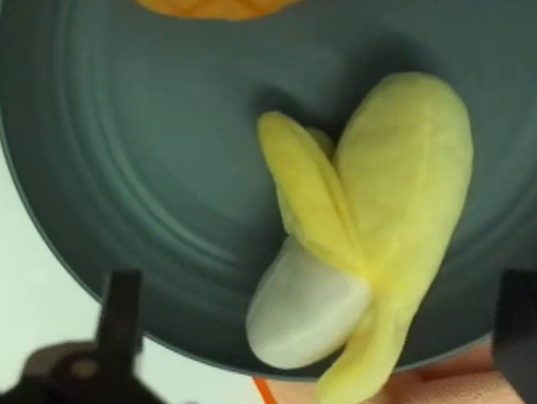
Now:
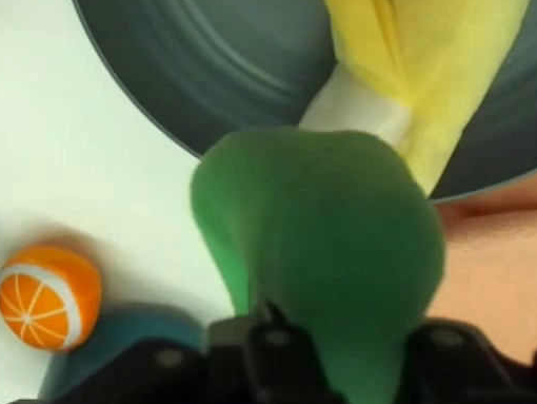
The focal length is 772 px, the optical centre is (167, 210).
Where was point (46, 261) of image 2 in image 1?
out of view
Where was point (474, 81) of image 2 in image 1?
[429, 254]
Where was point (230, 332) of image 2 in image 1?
on the gripper
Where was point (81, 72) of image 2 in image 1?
[20, 251]
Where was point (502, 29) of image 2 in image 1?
[451, 202]
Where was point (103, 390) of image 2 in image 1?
on the gripper
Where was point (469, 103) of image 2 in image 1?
[426, 276]
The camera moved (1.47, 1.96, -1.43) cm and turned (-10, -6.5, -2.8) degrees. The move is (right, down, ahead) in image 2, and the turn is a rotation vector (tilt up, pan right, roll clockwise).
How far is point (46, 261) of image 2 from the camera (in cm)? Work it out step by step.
In image 1: out of view, so can't triangulate
Estimated depth ~ 39.2 cm
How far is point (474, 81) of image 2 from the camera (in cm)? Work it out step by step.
In image 1: (429, 254)
Lens distortion: small
Without the rotation = (429, 254) rotated by (10, 6.5, 2.8) degrees = (533, 133)
Disparity in x = 533 - 474 = 59 px
Pixels from centre = 533 - 167 = 366 px
Depth = (focal length * move right - pixels from centre * move ahead) / disparity = (772 * 1.47 - 366 * (-1.43)) / 59 = (1134.84 - (-523.38)) / 59 = 1658.22 / 59 = 28.1 cm
